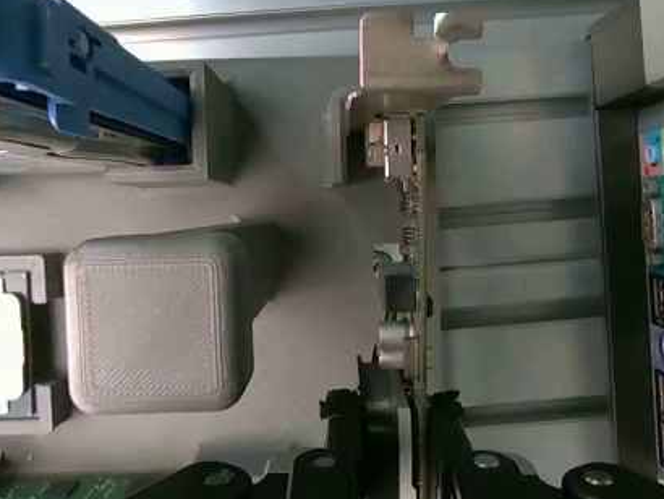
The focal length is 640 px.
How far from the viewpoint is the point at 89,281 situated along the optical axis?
0.343 ft

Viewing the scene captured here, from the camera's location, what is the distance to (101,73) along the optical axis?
0.426 feet

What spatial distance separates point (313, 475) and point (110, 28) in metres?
0.21

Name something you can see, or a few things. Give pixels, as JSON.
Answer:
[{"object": "thin green circuit card", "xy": [412, 264]}]

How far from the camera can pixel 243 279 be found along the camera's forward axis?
11.1cm

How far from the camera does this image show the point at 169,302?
0.341 feet

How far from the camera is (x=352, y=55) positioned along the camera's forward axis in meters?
0.24

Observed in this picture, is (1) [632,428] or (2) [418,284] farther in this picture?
(1) [632,428]

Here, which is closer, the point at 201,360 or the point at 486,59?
the point at 201,360

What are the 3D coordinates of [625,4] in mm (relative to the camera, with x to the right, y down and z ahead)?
(93, -78, 194)

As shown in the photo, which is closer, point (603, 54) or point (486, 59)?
point (603, 54)

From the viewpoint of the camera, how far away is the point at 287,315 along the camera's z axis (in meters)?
0.25

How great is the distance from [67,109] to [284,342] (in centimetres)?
14.7

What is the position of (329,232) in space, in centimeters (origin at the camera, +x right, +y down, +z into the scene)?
(-0.1, -0.7, 24.4)

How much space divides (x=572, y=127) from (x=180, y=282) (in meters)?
0.19

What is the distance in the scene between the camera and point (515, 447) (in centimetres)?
25.2

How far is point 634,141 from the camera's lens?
0.22 meters

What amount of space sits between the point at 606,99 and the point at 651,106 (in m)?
0.01
